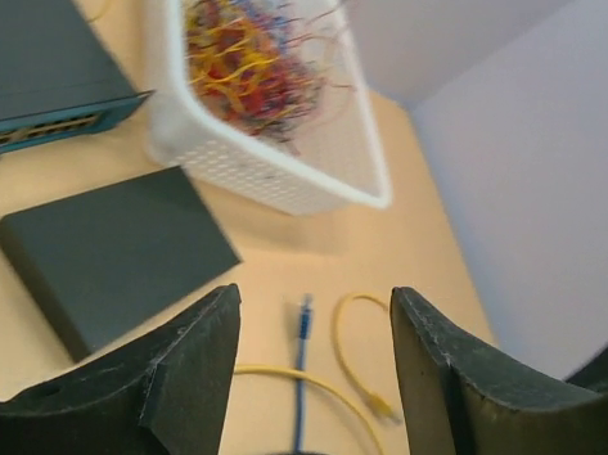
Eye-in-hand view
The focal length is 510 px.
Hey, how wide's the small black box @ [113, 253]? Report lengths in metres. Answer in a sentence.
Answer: The small black box @ [113, 253] has a width of 0.090 m.
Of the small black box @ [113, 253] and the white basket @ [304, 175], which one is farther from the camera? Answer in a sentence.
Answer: Of the white basket @ [304, 175] and the small black box @ [113, 253], the camera is farther from the white basket.
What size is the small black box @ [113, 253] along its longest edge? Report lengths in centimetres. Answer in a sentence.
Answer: The real-world length of the small black box @ [113, 253] comes to approximately 13.7 cm.
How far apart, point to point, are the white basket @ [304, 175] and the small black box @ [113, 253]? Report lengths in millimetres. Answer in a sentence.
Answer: The distance separating the white basket @ [304, 175] and the small black box @ [113, 253] is roughly 177 mm.
